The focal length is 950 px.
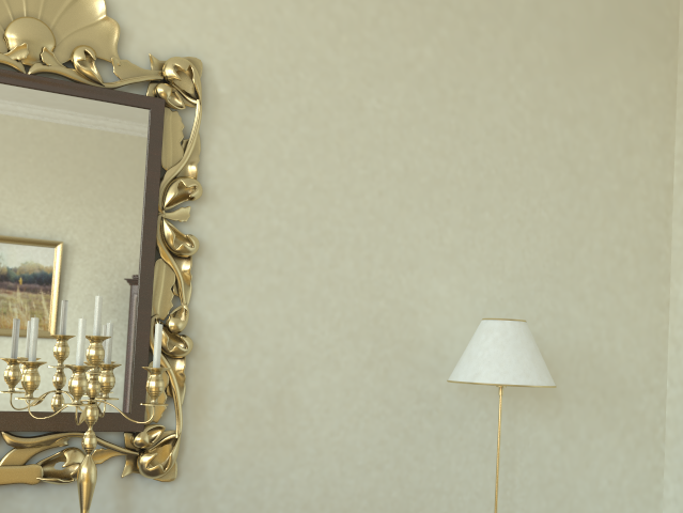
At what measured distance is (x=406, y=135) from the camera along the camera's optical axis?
3531 mm

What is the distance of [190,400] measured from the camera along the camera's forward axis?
3083 millimetres

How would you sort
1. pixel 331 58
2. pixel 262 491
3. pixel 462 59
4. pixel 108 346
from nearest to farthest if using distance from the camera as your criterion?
pixel 108 346 < pixel 262 491 < pixel 331 58 < pixel 462 59

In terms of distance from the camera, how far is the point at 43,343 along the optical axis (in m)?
2.84

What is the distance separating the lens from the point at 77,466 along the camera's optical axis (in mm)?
2896

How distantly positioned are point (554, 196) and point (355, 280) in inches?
39.0

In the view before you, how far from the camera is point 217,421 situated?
312 centimetres

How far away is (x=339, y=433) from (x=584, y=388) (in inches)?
45.0

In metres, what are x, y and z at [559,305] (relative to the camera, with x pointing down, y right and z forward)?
(0.20, 0.89, 3.82)

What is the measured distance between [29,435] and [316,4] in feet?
5.70

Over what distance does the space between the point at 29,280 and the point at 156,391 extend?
1.75ft

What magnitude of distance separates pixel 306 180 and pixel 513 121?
96 cm

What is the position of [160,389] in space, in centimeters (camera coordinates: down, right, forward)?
(37, -50, 266)

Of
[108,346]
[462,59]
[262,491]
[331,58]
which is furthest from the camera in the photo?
[462,59]

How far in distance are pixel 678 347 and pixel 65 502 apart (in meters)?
2.59

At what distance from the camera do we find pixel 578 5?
156 inches

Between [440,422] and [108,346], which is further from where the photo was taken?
[440,422]

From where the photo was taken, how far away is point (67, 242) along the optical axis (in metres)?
2.89

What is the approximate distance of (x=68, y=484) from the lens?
289 cm

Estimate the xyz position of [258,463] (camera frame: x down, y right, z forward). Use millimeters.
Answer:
(695, -280, 3175)

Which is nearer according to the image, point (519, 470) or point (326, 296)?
point (326, 296)

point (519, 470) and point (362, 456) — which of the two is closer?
point (362, 456)

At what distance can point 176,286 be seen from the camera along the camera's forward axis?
307 cm
